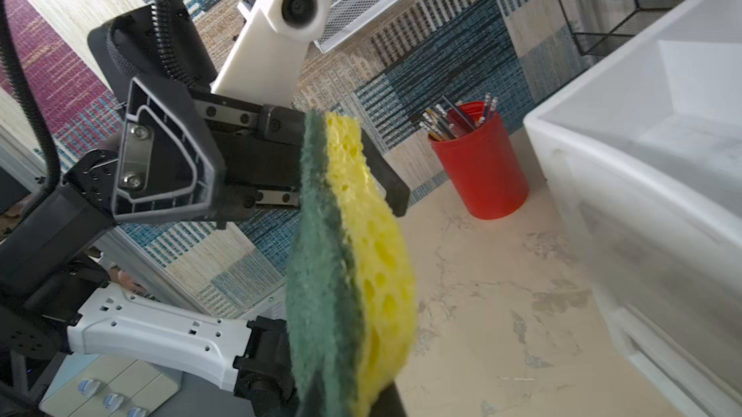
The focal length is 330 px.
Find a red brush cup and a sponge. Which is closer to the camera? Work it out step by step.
Red brush cup: pixel (479, 159), depth ≈ 49.8 cm
Sponge: pixel (334, 319), depth ≈ 7.2 cm
Comparison: 7.2 < 49.8
Closer to the camera: sponge
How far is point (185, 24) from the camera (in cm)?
23.3
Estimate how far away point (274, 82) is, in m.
0.209
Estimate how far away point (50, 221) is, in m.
0.301
